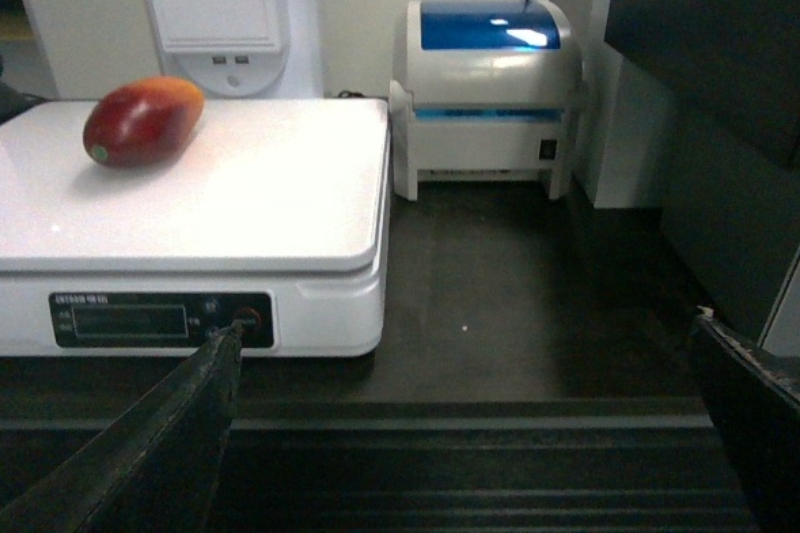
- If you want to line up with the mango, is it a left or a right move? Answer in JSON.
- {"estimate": "left"}
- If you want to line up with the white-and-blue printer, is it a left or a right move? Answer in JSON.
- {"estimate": "right"}
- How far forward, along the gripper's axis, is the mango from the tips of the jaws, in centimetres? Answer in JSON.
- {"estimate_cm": 28.6}
